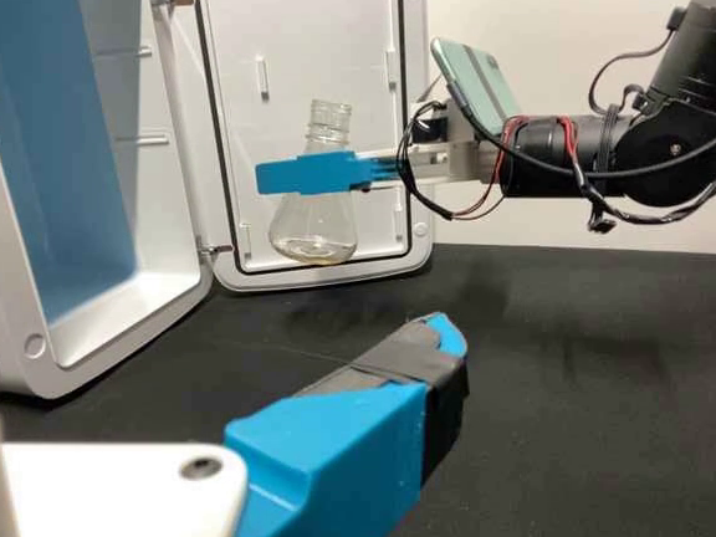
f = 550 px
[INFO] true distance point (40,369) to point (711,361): 53.6 centimeters
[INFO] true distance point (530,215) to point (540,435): 44.9 centimeters
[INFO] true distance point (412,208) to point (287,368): 27.5 centimeters
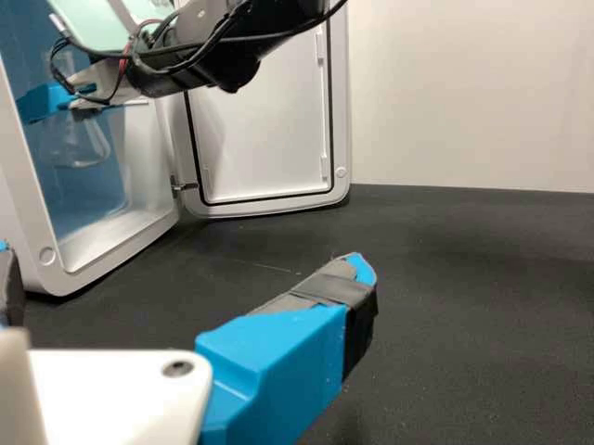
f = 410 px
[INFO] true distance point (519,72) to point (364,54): 25.0 centimeters
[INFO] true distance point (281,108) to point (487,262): 36.1 centimeters
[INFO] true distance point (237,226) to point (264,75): 22.8 centimeters
